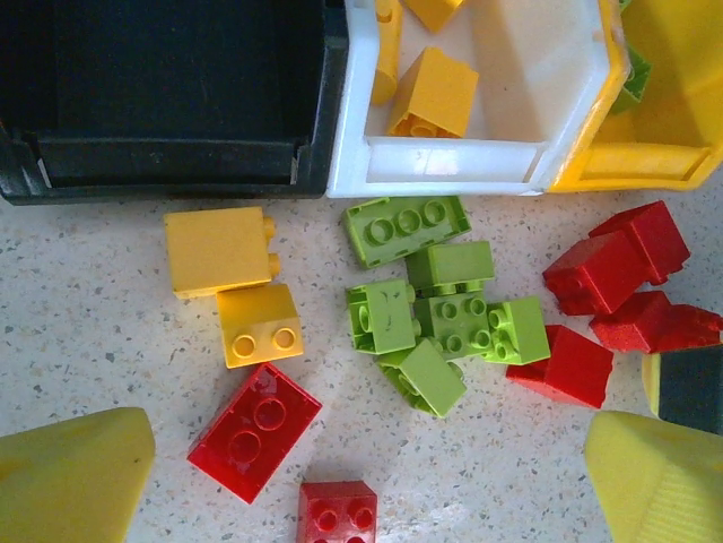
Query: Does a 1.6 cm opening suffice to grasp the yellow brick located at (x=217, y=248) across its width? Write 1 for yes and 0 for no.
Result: 0
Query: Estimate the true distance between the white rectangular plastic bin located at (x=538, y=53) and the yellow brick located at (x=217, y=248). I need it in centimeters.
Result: Roughly 18.3 cm in a straight line.
